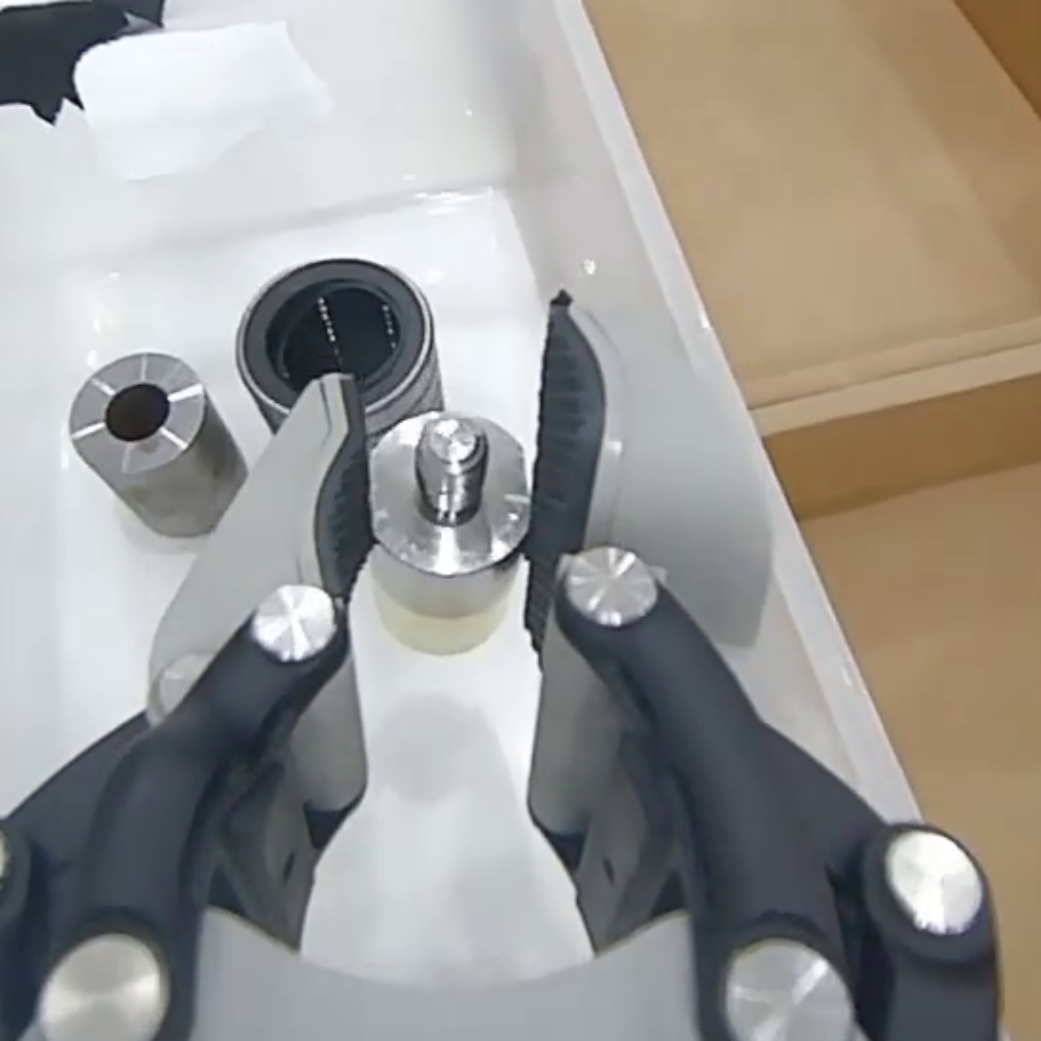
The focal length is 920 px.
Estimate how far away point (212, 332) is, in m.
0.321
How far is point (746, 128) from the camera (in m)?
0.353
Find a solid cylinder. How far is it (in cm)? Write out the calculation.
Location: (149, 429)
Opposite edges: (112, 488), (208, 398)
Apparent size = √((208 - 112)² + (488 - 398)²) = 132 px
Actual size ≈ 3.4 cm
Depth = focal length × actual size / apparent size = 920 × 3.4 / 132 = 23.7 cm
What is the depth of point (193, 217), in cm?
32.7
